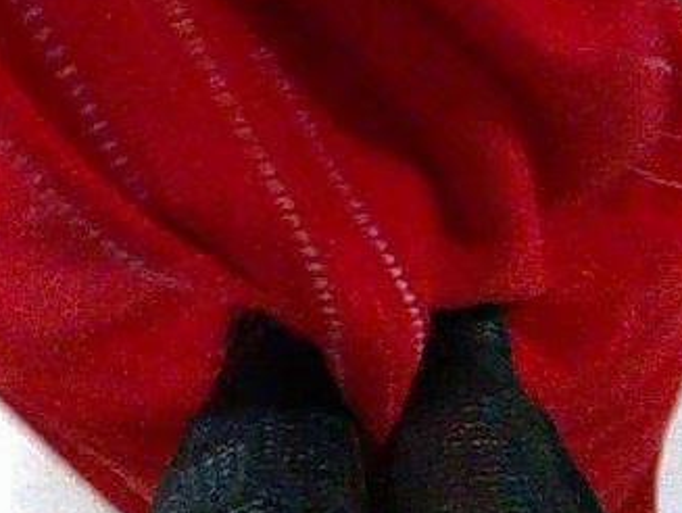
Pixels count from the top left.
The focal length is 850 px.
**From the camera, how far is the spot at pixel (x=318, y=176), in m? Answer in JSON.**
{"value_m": 0.068}

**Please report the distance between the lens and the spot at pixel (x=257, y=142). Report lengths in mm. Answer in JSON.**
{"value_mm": 66}

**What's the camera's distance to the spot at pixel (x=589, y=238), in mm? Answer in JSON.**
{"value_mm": 96}

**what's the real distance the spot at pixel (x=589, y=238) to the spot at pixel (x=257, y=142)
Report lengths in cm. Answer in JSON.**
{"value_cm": 4.6}

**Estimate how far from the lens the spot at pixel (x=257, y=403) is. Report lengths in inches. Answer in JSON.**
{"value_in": 2.6}

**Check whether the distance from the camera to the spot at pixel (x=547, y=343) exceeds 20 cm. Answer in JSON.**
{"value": false}

